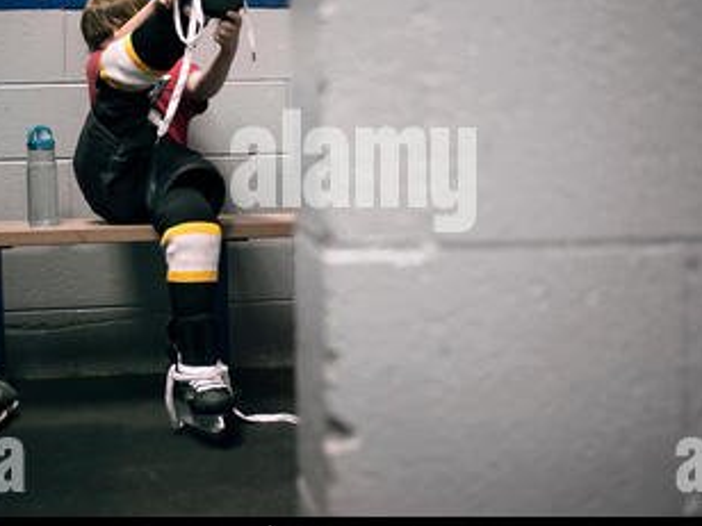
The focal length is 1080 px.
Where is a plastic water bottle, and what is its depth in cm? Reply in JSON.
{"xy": [42, 176], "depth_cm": 265.6}
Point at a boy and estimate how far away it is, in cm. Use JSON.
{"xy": [160, 165], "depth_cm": 237.6}
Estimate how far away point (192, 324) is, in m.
2.15
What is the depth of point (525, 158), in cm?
139.2
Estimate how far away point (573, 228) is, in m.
1.40
